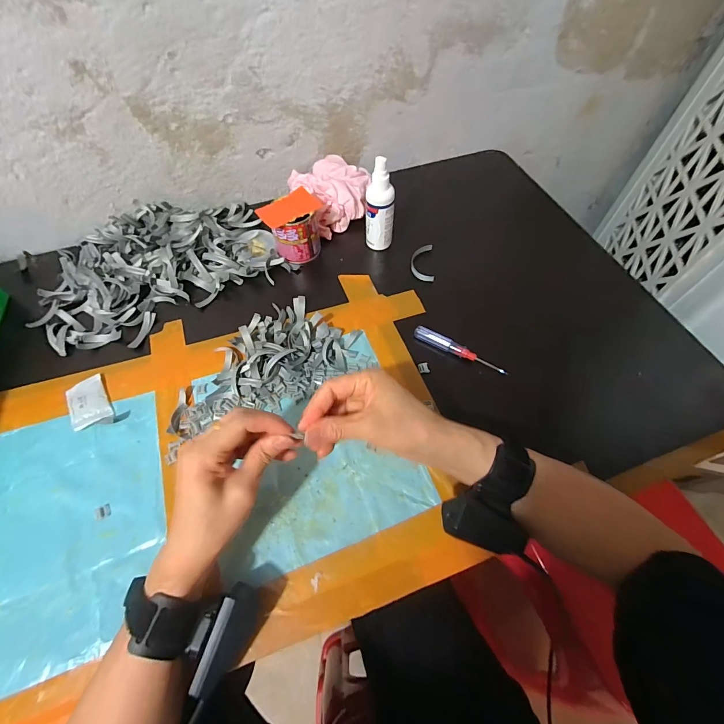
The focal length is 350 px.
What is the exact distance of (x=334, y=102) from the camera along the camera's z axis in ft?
1.71

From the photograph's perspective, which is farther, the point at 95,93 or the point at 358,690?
the point at 358,690

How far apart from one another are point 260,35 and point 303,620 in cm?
64.5

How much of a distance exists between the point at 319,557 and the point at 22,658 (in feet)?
0.82

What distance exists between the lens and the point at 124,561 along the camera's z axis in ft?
1.06

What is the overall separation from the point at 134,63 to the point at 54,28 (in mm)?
71

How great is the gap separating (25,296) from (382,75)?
61.9cm

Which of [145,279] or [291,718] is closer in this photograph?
[145,279]

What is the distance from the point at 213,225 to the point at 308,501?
0.42 m

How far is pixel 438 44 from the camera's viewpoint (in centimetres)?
50.7

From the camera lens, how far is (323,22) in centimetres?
44.2

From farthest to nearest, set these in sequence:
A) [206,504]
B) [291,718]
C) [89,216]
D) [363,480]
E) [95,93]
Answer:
[291,718] > [89,216] > [95,93] > [363,480] > [206,504]

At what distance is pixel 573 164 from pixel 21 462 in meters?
1.09

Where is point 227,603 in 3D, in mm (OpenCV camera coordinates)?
(-106, 191, 276)

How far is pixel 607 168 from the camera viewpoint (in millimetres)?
831

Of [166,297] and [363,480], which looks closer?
[363,480]

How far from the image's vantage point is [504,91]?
0.60 meters

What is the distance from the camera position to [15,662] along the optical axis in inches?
11.28

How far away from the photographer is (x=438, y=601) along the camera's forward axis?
0.49 meters

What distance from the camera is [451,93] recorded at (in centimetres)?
56.9

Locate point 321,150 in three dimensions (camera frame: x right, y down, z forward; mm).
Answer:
(-66, -345, 570)

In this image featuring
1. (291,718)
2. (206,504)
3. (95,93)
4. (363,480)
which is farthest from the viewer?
(291,718)

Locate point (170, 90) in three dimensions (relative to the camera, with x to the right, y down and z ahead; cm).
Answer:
(-24.4, -34.5, 44.5)
